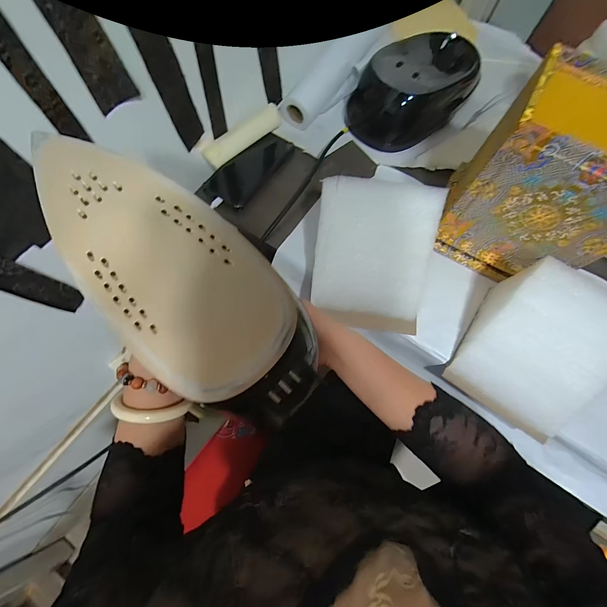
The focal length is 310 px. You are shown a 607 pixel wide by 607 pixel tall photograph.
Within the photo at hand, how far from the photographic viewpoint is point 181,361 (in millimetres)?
212

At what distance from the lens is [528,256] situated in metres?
0.43

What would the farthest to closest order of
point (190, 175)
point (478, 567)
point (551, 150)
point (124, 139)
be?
1. point (190, 175)
2. point (124, 139)
3. point (551, 150)
4. point (478, 567)

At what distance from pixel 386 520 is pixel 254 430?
1.454ft

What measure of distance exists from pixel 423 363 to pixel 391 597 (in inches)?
13.36

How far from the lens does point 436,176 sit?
0.56 meters

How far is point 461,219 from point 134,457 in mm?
499

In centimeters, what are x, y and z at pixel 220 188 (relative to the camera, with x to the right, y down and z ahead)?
(-16.7, -23.2, 63.1)

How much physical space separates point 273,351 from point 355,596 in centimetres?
15.9

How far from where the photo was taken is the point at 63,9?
0.903 ft

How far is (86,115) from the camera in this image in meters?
0.34

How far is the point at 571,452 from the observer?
1.450 ft

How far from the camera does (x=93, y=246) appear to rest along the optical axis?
0.678 feet

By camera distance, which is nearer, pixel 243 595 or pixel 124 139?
pixel 243 595

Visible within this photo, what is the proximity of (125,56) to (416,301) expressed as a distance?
46.4cm

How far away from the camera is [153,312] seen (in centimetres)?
21.1

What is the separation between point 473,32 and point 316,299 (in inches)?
26.92

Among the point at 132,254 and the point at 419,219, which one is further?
the point at 419,219

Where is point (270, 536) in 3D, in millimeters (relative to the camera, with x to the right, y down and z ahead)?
(-25, 176, 236)

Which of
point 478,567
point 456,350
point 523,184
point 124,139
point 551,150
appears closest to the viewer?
point 478,567

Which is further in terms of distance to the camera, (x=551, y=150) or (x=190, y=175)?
(x=190, y=175)

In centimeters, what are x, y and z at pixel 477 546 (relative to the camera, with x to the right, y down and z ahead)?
(13.5, 18.8, 24.2)

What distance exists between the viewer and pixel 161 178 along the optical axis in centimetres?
21.6
